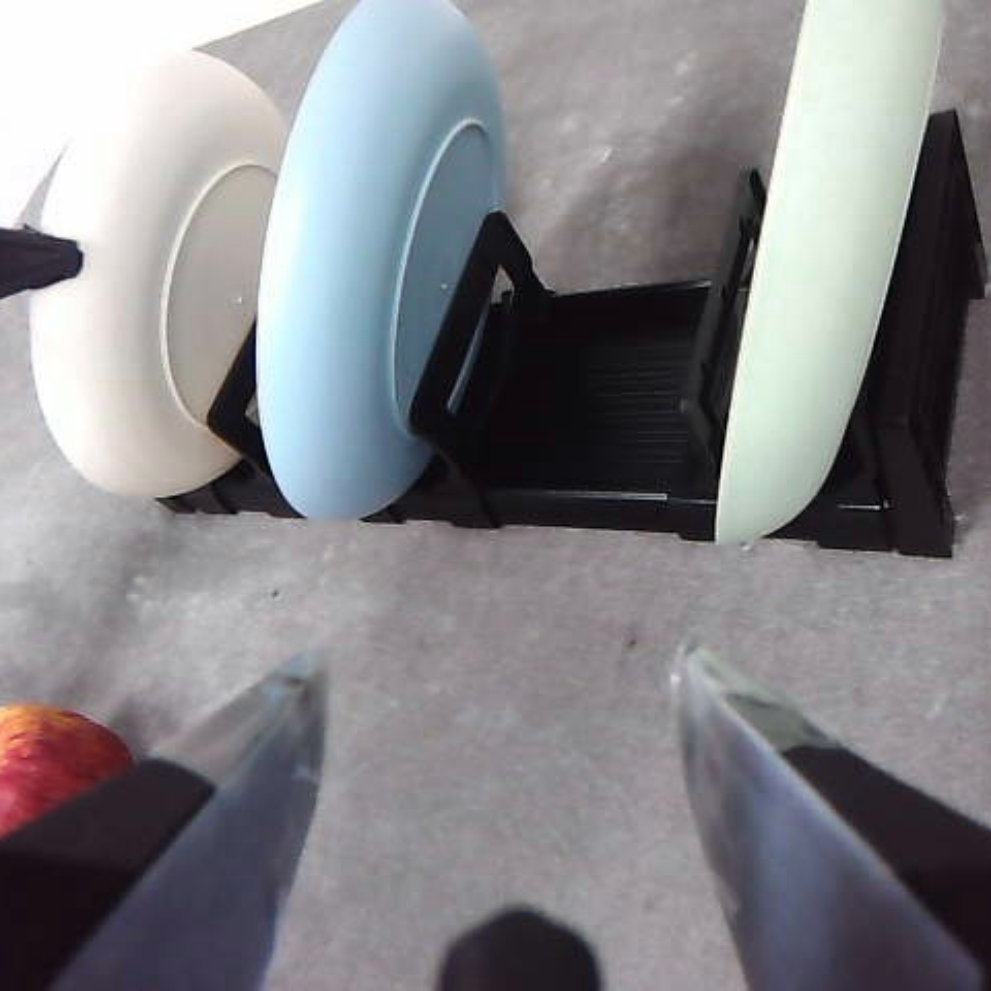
tool tip to the apple at [23, 769] along axis = 20.0 centimetres
fingertip plane to the rack at [616, 413] = 26.3 centimetres
the apple at [23, 769] up/down offset (gripper frame) = down by 17.1 centimetres
the apple at [23, 769] left-right relation to gripper = left
left/right shift for the rack at [616, 413] = right by 4.7 centimetres
